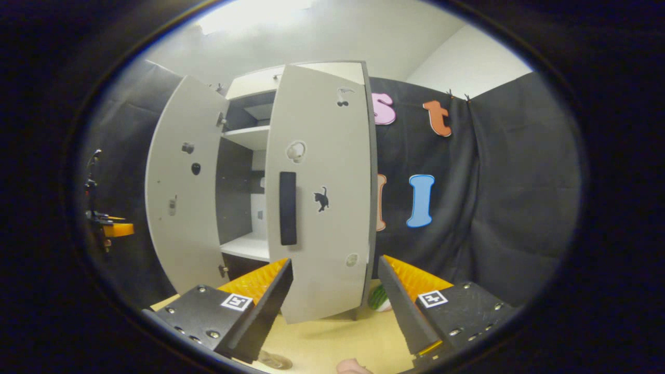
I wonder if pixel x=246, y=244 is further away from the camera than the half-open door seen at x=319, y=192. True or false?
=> True
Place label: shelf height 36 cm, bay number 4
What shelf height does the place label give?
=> The label gives a shelf height of 36 cm.
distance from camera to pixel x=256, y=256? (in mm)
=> Roughly 449 millimeters from the viewpoint.
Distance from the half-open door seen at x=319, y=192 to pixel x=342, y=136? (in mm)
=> My estimate is 163 millimeters.
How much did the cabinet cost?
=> The photo can't tell.
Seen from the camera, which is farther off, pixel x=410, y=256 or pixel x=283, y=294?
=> Pixel x=410, y=256 is the more distant one.
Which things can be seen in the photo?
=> A cabinet with doors and shelves, stickers, a dark handle, colourful letters, black cloth and two gripper fingers.
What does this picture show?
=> A fisheye view from a robot gripper with black and yellow fingers facing a pale cabinet with open doors, beside a black curtain with colourful letters on it.
